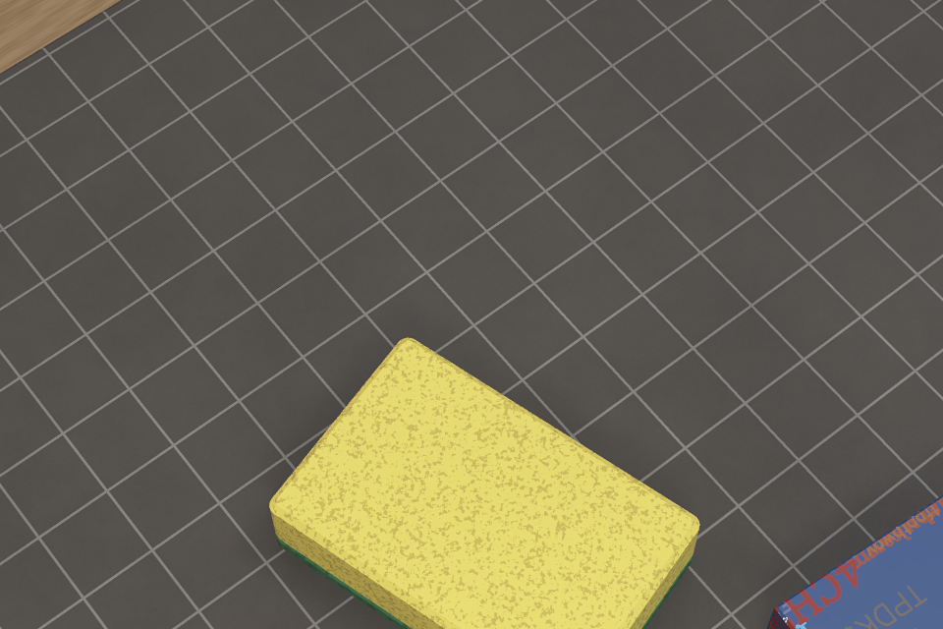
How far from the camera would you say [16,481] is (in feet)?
2.061

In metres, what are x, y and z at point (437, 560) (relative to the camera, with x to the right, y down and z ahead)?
(-0.009, 0.068, 0.584)

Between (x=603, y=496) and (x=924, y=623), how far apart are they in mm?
95

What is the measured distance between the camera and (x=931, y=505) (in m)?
0.594

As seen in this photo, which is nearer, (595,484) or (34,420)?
(595,484)

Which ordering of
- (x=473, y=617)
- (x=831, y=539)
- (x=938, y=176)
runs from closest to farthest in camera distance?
(x=473, y=617) → (x=831, y=539) → (x=938, y=176)

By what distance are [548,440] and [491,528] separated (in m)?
0.031

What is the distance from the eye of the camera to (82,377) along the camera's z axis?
2.114 ft

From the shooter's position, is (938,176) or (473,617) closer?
(473,617)

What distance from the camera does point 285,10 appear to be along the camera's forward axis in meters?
0.709

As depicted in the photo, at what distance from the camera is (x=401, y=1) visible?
0.710 metres

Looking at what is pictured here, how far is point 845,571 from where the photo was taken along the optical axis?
0.585 metres

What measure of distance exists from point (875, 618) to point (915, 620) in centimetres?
1.1

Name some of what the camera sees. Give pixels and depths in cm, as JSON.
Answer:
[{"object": "sponge", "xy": [476, 511], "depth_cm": 59.1}]

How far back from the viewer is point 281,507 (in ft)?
1.943

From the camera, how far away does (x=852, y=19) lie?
2.315ft

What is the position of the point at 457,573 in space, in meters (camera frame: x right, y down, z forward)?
(-0.004, 0.072, 0.583)

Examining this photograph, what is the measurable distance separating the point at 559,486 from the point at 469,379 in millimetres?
42
